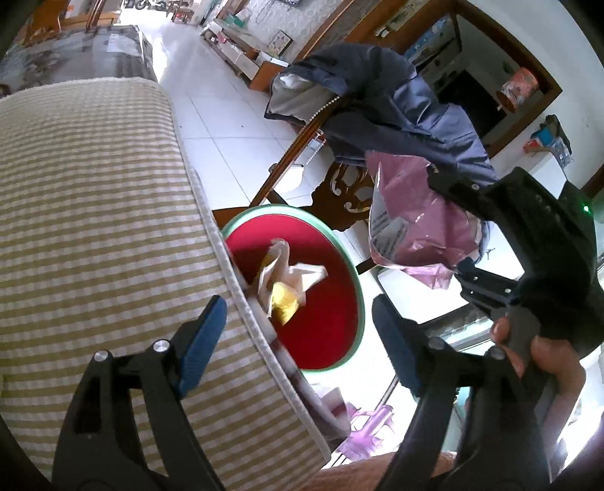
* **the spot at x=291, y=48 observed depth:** 6.3 ft
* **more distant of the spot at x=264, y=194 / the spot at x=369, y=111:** The spot at x=264, y=194
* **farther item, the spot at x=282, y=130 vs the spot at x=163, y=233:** The spot at x=282, y=130
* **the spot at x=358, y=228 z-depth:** 5.7 ft
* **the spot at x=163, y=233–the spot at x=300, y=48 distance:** 8.7 ft
